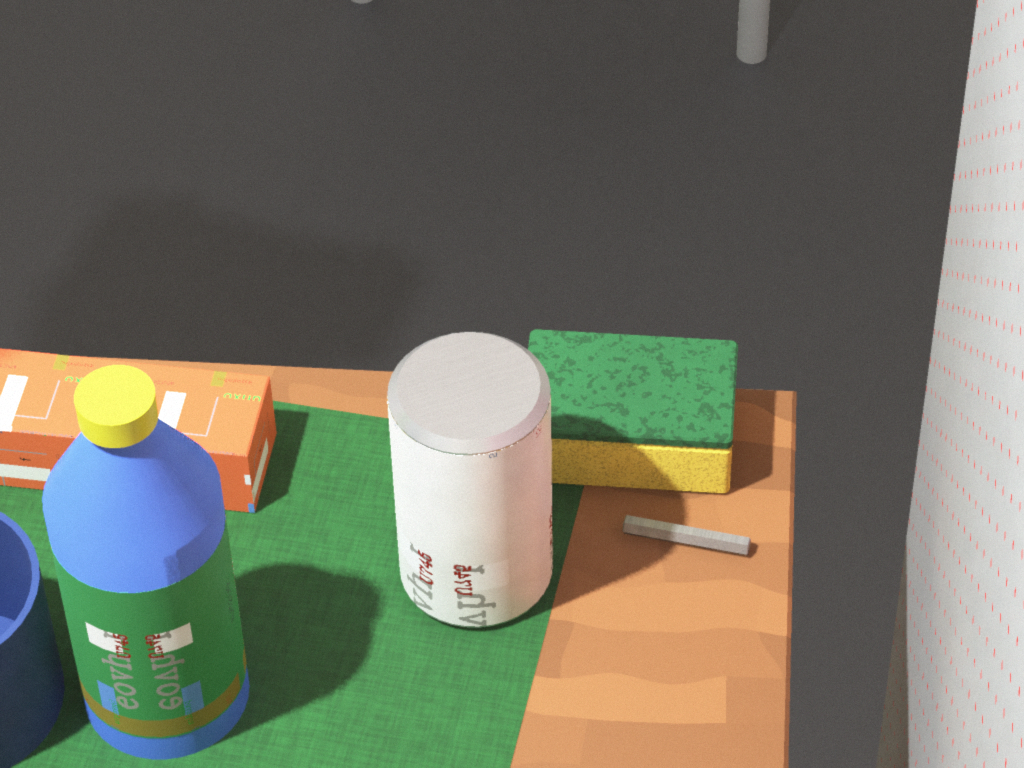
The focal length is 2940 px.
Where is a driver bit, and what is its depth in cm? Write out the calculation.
Position in the image: (686, 535)
Opposite edges: (623, 524), (749, 546)
Span in the image = sqrt((749 - 623)^2 + (546 - 524)^2) = 128 px
Physical span ≈ 5.6 cm
Distance = focal length * physical span / span in the image = 2940 * 5.6 / 128 = 128.6 cm
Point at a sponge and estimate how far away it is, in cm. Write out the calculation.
Position in the image: (639, 409)
Opposite edges: (625, 486), (633, 335)
Span in the image = sqrt((633 - 625)^2 + (486 - 335)^2) = 151 px
Physical span ≈ 6.9 cm
Distance = focal length * physical span / span in the image = 2940 * 6.9 / 151 = 134.3 cm
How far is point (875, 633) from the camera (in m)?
2.303
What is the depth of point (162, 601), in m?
1.138
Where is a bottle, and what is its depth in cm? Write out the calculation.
Position in the image: (145, 574)
Opposite edges: (57, 574), (230, 549)
Span in the image = sqrt((230 - 57)^2 + (574 - 549)^2) = 175 px
Physical span ≈ 6.8 cm
Distance = focal length * physical span / span in the image = 2940 * 6.8 / 175 = 114.2 cm
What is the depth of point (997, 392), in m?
1.018
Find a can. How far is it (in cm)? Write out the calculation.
Position in the image: (472, 477)
Opposite edges: (393, 481), (551, 478)
Span in the image = sqrt((551 - 393)^2 + (481 - 478)^2) = 158 px
Physical span ≈ 6.5 cm
Distance = focal length * physical span / span in the image = 2940 * 6.5 / 158 = 120.9 cm
